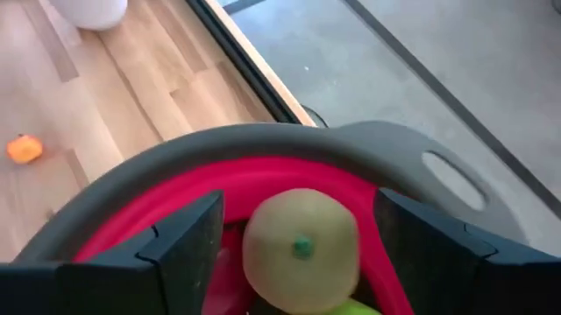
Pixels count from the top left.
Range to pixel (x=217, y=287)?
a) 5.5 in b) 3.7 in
a) 5.5 in
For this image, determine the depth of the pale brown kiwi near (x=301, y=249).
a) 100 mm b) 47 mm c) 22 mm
a) 100 mm
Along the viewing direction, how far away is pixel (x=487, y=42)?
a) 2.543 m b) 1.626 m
b) 1.626 m
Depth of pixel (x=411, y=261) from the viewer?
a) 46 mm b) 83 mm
b) 83 mm
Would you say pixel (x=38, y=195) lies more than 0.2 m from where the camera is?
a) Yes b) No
a) Yes
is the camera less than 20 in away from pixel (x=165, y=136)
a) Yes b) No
a) Yes
